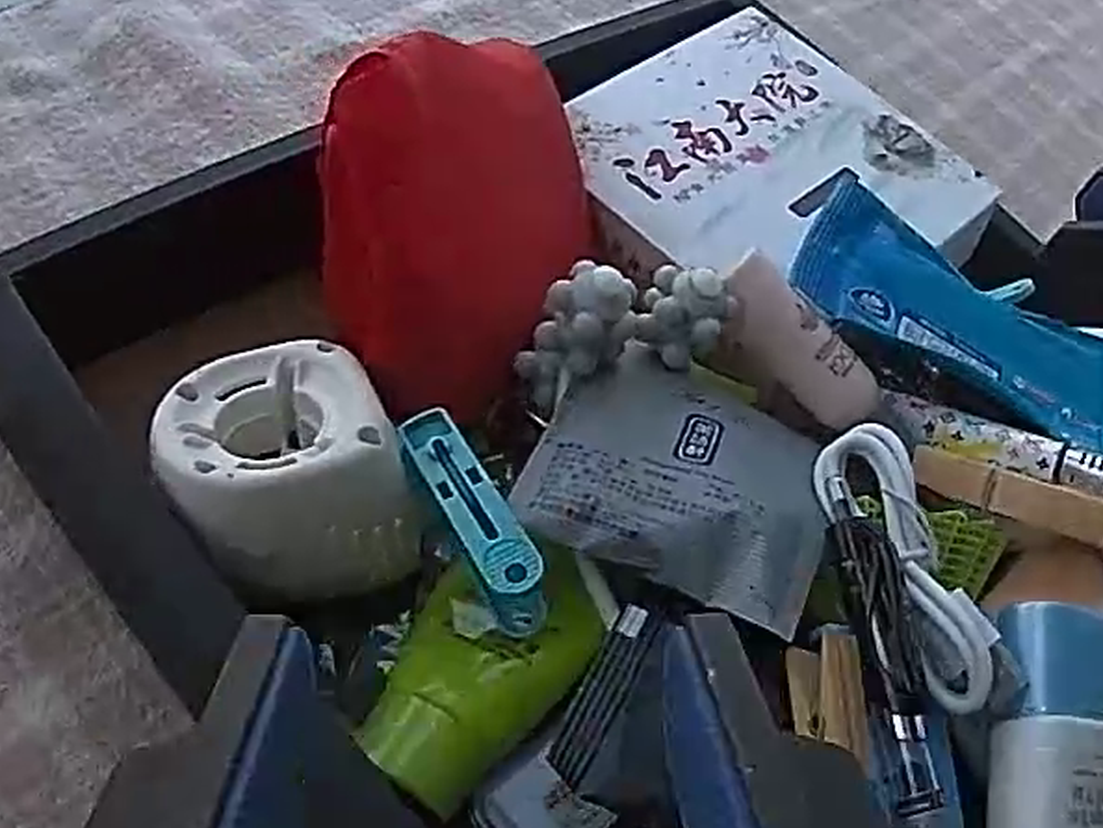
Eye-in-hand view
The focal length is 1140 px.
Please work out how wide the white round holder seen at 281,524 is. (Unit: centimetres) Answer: 4.9 centimetres
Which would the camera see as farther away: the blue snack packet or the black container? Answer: The blue snack packet
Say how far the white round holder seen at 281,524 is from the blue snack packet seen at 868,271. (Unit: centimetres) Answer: 18.1 centimetres
